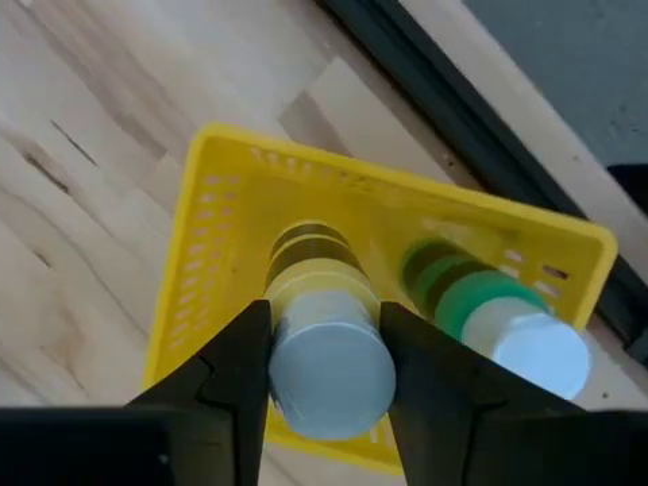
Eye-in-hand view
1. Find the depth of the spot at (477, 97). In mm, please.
About 188 mm from the camera.
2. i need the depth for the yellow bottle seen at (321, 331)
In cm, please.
Its depth is about 8.6 cm.
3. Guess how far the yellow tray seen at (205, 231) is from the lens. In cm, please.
It's 17.7 cm away.
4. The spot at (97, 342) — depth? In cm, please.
I'd say 22.2 cm.
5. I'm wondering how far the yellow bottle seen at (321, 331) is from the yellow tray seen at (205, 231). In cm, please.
About 10.6 cm apart.
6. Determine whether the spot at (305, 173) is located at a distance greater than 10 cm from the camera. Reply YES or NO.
YES
